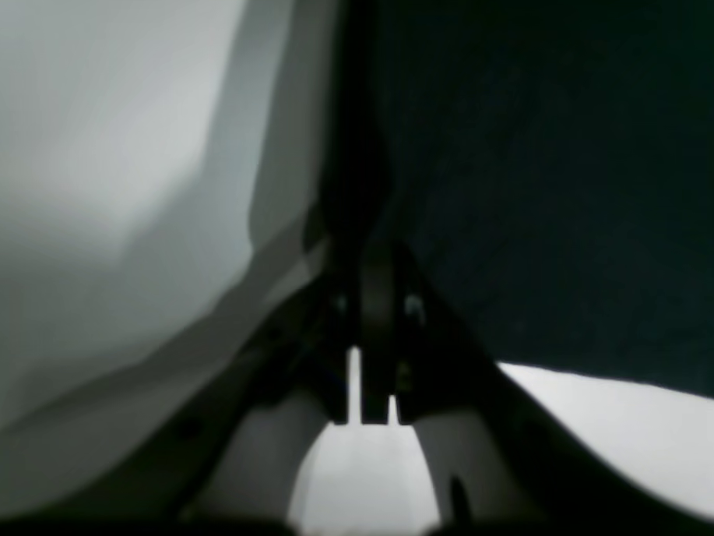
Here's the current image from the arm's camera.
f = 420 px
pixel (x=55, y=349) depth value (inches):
4.2
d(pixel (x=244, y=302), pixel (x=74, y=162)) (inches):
2.1
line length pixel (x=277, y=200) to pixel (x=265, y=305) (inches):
1.2
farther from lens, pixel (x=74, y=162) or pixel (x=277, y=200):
pixel (x=277, y=200)
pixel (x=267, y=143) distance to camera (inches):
4.7
